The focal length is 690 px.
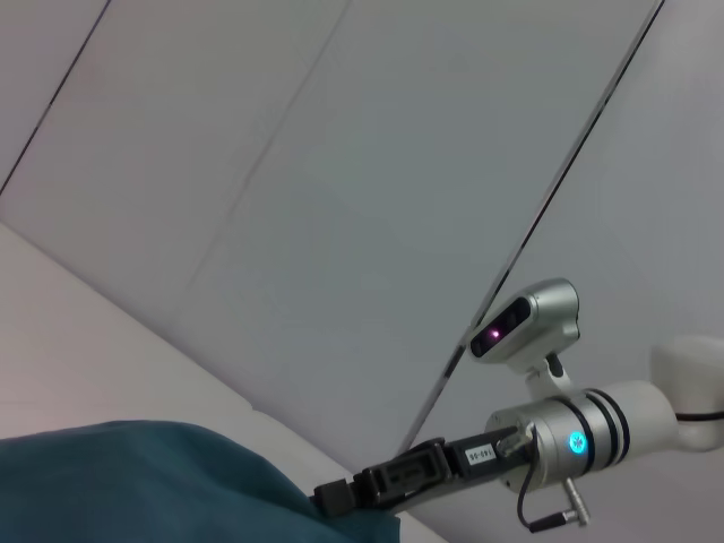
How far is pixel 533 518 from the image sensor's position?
2.527 ft

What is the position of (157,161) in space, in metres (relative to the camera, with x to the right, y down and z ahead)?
(-0.294, -0.173, 1.037)

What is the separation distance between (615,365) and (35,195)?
88.9cm

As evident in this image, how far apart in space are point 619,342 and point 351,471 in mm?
349

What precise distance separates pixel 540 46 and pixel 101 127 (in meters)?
0.67

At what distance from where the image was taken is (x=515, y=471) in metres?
0.44

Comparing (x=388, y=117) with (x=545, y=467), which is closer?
(x=545, y=467)

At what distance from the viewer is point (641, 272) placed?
0.75m

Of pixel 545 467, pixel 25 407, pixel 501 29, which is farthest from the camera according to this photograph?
pixel 501 29

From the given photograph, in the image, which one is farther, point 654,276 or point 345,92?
point 345,92

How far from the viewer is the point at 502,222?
818 mm

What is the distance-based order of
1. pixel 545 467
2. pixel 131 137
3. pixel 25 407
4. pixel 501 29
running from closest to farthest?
pixel 545 467 → pixel 25 407 → pixel 501 29 → pixel 131 137

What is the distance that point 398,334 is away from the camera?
0.85 m

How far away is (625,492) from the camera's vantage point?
2.415ft

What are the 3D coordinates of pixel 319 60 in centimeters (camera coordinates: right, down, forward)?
(-4.9, -30.0, 96.0)

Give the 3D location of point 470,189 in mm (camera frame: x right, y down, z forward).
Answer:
(140, -106, 840)

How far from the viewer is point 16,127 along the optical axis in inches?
42.72

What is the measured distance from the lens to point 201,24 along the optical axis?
104.9 centimetres

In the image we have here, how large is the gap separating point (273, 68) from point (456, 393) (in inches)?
20.68

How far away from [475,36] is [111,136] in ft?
1.87

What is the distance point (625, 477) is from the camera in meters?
0.74

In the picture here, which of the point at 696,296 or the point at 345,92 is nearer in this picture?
the point at 696,296

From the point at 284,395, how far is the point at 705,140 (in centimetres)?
57.6
